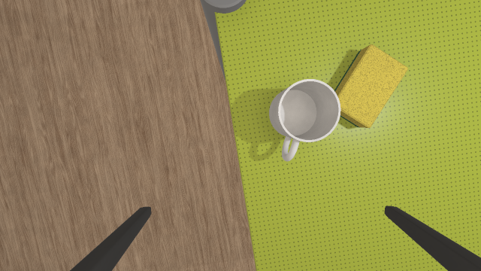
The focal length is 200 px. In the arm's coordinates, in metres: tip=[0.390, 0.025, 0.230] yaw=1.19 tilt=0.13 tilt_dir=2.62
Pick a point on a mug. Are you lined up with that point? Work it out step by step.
Mug: pixel (304, 114)
Where the gripper would land: (244, 142)
Error right in the image ≈ 0.105 m
Error up in the image ≈ 0.050 m
Image right, in the arm's axes = (cos(yaw), sin(yaw)) = (cos(1.19), sin(1.19)) = (0.372, 0.928)
Image up, in the arm's axes = (-sin(yaw), cos(yaw)) = (-0.928, 0.372)
Move = error right * image right + error up * image up = 0.105 * (0.372, 0.928) + 0.050 * (-0.928, 0.372) = (-0.007, 0.116) m
New position = tip + move = (0.390, 0.025) + (-0.007, 0.116) = (0.383, 0.141) m
Length of the move = sqrt((-0.007)^2 + 0.116^2) = 0.116 m
Lined up (within 0.02 m)? 0.116 >= 0.02, so no
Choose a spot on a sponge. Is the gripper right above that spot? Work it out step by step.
Sponge: pixel (368, 86)
Where the gripper would land: (244, 142)
Error right in the image ≈ 0.198 m
Error up in the image ≈ 0.092 m
Image right, in the arm's axes = (cos(yaw), sin(yaw)) = (cos(1.19), sin(1.19)) = (0.372, 0.928)
Image up, in the arm's axes = (-sin(yaw), cos(yaw)) = (-0.928, 0.372)
Move = error right * image right + error up * image up = 0.198 * (0.372, 0.928) + 0.092 * (-0.928, 0.372) = (-0.012, 0.218) m
New position = tip + move = (0.390, 0.025) + (-0.012, 0.218) = (0.378, 0.243) m
Length of the move = sqrt((-0.012)^2 + 0.218^2) = 0.218 m
Lined up (within 0.02 m)? 0.218 >= 0.02, so no
